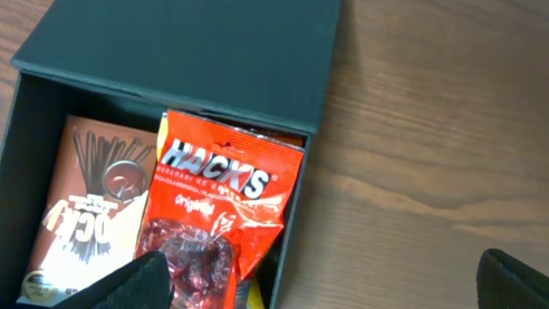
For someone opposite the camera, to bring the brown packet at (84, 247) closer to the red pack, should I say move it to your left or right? left
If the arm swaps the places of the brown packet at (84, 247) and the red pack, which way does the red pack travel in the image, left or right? left
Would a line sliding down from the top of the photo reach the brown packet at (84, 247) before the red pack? no
